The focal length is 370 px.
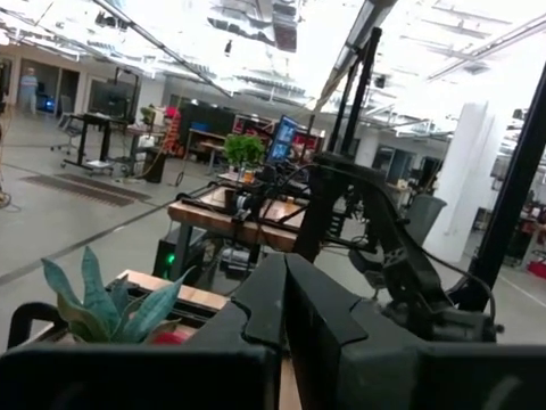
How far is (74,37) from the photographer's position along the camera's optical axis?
205.73 inches

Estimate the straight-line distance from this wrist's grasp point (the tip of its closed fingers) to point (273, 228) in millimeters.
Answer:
1767

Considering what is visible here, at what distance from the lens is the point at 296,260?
0.099m

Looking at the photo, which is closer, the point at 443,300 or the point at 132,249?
the point at 443,300

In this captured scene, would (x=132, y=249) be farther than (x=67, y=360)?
Yes

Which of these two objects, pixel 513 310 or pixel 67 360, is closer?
pixel 67 360

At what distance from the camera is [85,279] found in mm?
468

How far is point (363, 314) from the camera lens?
70 millimetres

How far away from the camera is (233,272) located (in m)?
2.824

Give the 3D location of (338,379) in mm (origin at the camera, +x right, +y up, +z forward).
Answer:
(11, -28, 60)

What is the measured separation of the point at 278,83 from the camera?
17.525 ft

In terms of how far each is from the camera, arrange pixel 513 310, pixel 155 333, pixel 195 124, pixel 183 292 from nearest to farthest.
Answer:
pixel 155 333 → pixel 183 292 → pixel 513 310 → pixel 195 124

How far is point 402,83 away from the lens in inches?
204.54

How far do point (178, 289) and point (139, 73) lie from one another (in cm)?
577.9

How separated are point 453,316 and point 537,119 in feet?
1.271

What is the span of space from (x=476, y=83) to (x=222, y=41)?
3.519 meters

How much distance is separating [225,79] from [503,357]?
18.805 ft

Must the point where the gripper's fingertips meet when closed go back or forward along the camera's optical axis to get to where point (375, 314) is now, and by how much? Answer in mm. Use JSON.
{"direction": "back", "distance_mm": 40}

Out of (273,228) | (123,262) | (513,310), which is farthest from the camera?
(513,310)

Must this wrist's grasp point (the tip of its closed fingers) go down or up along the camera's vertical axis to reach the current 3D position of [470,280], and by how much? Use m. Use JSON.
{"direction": "down", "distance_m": 0.126}

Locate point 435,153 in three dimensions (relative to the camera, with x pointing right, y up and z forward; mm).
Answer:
(2278, 729, 5293)

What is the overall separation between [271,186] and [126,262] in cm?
183.1

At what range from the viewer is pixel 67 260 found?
9.543 ft

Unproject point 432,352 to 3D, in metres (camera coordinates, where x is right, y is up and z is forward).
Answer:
(0.016, -0.014, 0.036)

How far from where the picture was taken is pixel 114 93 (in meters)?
5.416

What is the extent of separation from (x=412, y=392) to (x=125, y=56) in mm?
6221

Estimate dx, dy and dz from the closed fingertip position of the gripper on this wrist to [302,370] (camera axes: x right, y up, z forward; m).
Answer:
(0.002, -0.018, -0.026)
